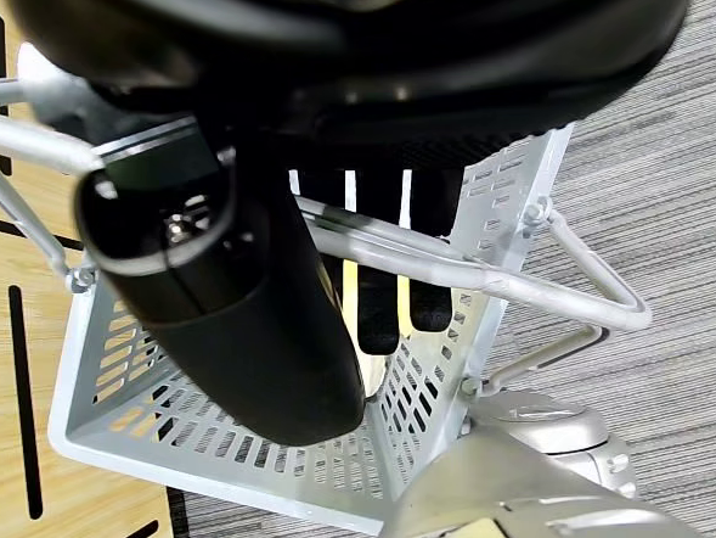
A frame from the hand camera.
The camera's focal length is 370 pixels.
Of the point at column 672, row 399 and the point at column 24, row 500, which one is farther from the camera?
point at column 672, row 399
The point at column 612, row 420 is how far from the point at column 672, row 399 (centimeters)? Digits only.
9.5
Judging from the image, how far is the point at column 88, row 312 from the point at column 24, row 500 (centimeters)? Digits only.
35.9
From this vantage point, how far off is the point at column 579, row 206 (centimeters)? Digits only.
64.7
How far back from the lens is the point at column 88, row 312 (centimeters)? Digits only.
24.5
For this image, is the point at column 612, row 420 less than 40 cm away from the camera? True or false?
False.
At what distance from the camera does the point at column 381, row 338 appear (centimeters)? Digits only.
12.4
